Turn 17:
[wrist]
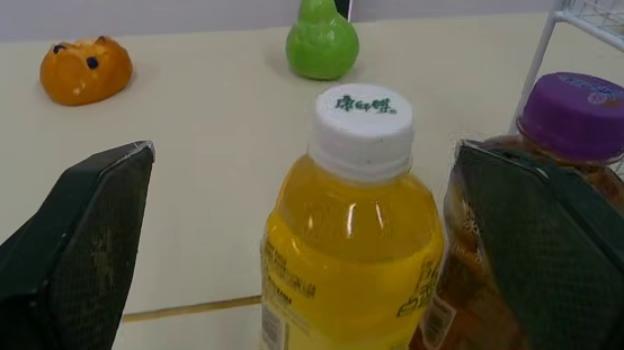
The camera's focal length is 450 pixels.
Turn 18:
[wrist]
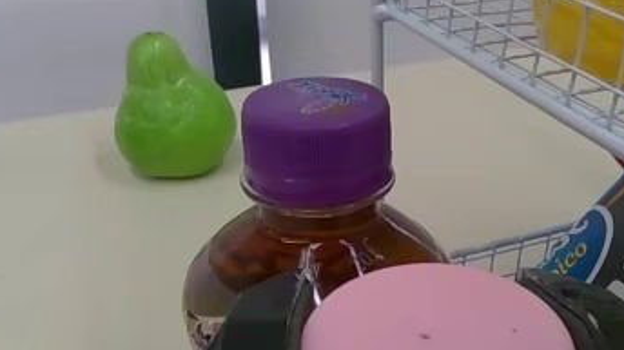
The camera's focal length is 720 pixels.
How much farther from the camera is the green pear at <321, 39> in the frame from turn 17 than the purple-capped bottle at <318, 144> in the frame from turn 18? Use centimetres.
30.3 cm.
